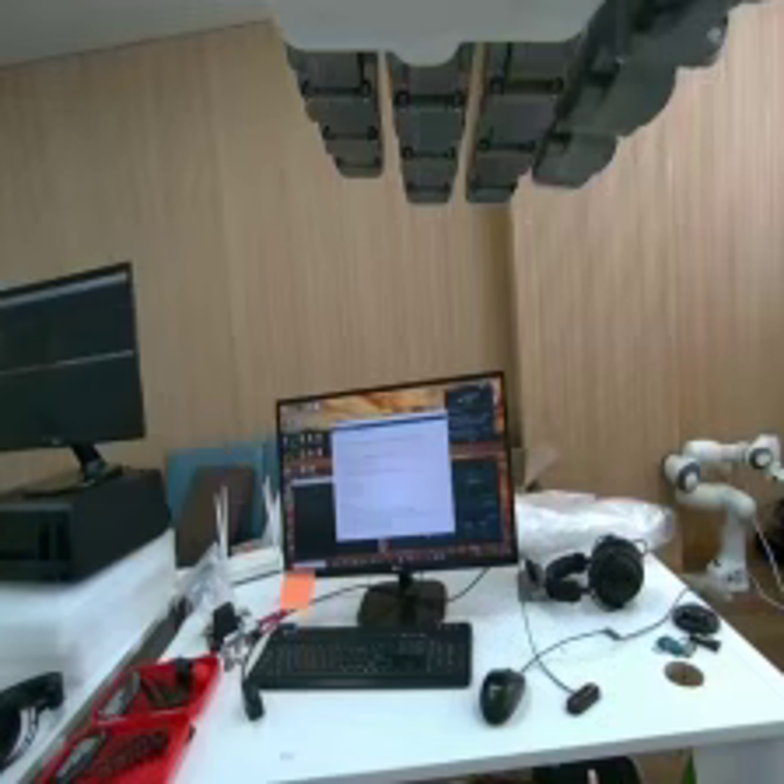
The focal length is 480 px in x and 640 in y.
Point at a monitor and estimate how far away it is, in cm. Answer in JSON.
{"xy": [407, 481], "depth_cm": 107.7}
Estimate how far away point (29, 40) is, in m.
2.488
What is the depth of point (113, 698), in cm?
91.0
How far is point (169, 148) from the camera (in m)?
2.685
